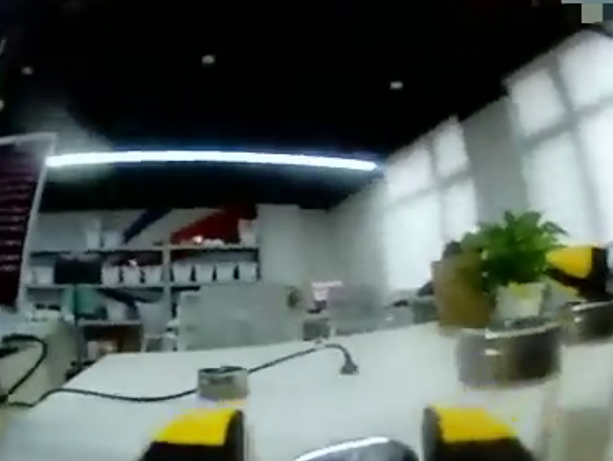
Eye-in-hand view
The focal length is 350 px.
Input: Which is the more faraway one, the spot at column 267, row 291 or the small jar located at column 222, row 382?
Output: the spot at column 267, row 291
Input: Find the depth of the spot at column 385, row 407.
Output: 38.1 cm
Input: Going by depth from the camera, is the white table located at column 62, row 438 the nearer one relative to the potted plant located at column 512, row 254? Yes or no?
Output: yes
